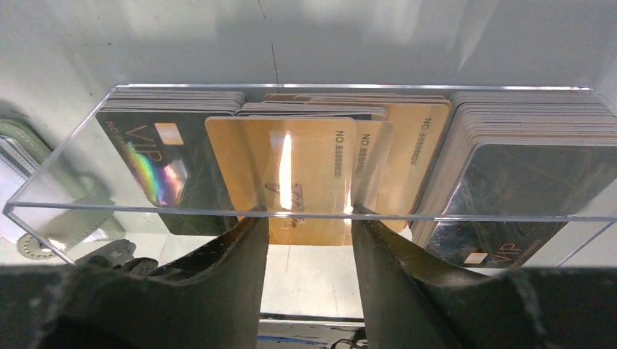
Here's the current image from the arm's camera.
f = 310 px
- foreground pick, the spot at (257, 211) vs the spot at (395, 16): The spot at (395, 16)
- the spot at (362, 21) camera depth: 10.5 cm
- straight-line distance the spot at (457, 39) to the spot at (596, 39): 4.6 cm
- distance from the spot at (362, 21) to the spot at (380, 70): 2.0 cm
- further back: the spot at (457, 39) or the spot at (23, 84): The spot at (23, 84)
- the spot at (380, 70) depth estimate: 11.8 cm
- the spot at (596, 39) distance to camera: 10.6 cm
